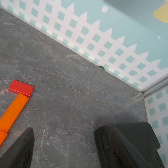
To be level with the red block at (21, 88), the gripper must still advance 20.5 cm.
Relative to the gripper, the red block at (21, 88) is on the left.
